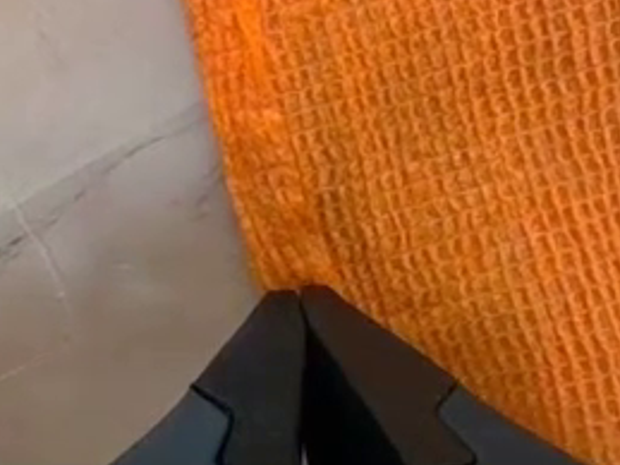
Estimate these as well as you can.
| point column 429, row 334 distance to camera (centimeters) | 11.6 |
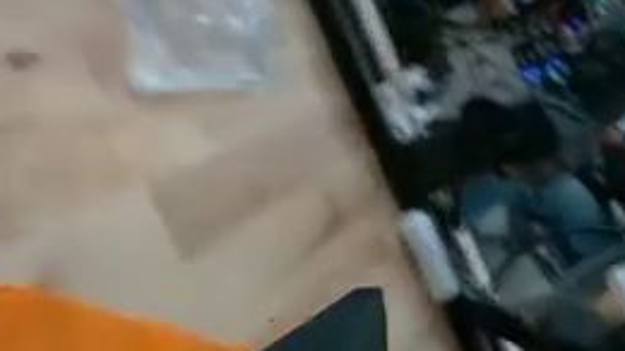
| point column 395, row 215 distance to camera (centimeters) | 70.3 |
